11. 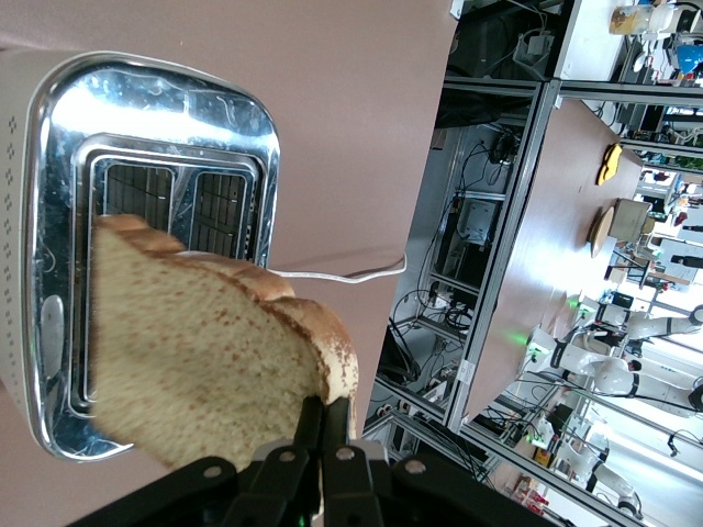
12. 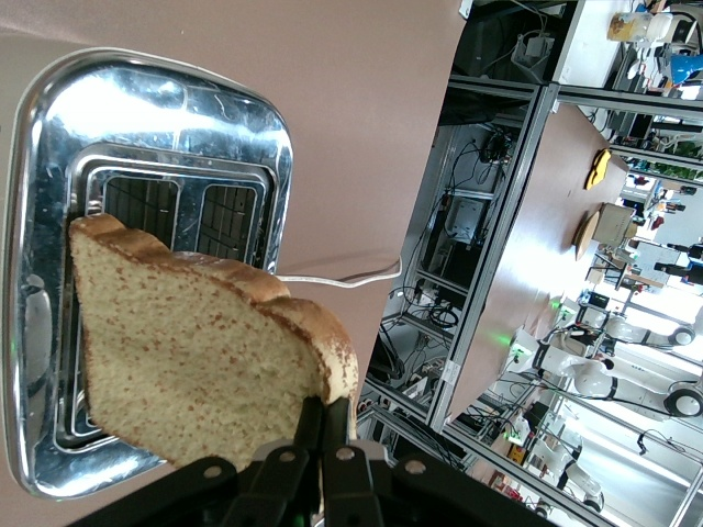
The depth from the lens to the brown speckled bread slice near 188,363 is 18.2 cm.
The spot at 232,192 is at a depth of 26.4 cm.
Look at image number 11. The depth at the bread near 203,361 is 18.0 cm.
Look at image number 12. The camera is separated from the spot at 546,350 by 200.9 cm.
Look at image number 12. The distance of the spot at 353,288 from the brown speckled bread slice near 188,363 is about 55.3 cm.
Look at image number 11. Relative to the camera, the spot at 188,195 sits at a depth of 25.8 cm.
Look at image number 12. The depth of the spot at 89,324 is 19.9 cm.
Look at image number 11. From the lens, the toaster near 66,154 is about 20.2 cm away.
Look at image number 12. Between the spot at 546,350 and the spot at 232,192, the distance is 205.6 cm.
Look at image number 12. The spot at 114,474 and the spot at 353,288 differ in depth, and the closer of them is the spot at 114,474.
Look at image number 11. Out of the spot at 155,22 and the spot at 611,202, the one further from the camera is the spot at 611,202.
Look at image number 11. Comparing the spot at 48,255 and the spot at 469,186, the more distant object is the spot at 469,186.
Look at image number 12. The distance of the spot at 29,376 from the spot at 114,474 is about 9.4 cm.
